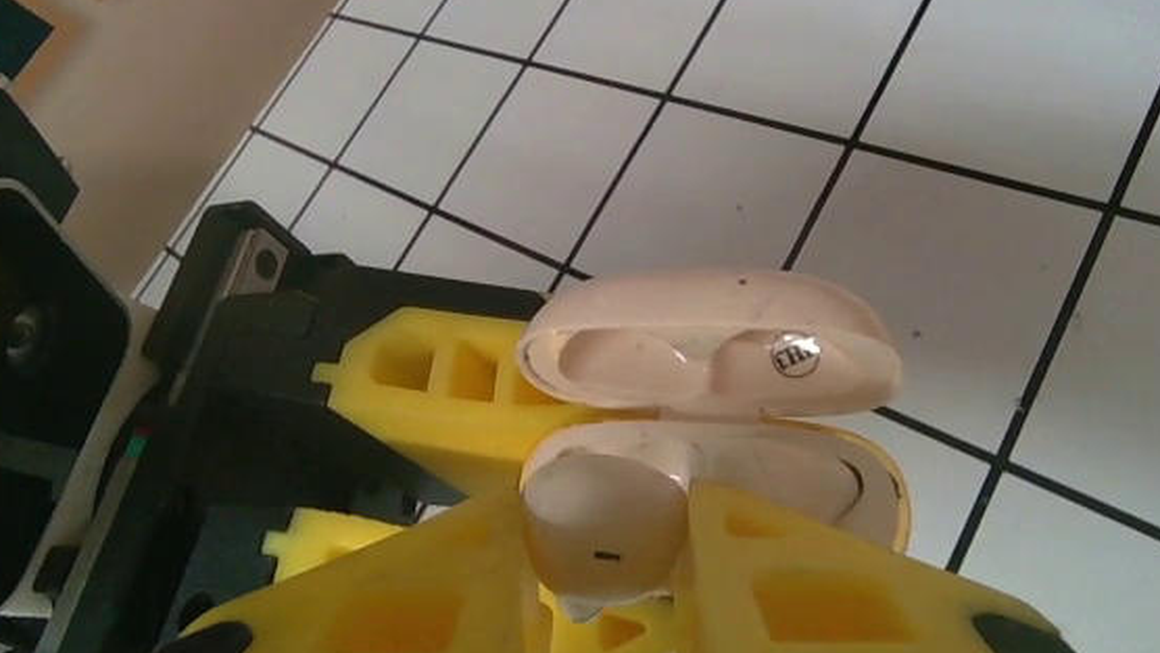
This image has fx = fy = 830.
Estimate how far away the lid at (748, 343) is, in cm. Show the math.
Actual size ~ 5.0 cm
Endpoints: (520, 343), (889, 343)
Size in pixels = 889 - 520 = 369 px
Depth = focal length * actual size / size in pixels = 830 * 5.0 / 369 = 11.2 cm
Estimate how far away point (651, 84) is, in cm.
42.1
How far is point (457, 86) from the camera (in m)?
0.492
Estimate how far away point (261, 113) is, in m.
0.581
